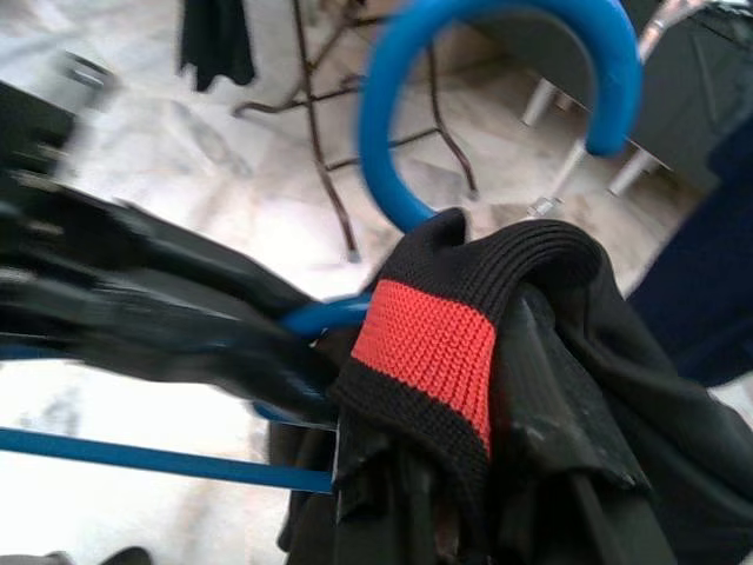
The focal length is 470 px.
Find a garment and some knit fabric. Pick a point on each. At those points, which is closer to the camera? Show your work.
Garment: at (215, 46), depth ≈ 78.8 cm
Knit fabric: at (417, 371), depth ≈ 5.8 cm
Comparison: 5.8 < 78.8
Answer: knit fabric
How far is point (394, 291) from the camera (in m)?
0.068
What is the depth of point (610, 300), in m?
0.092
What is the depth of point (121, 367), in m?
0.111
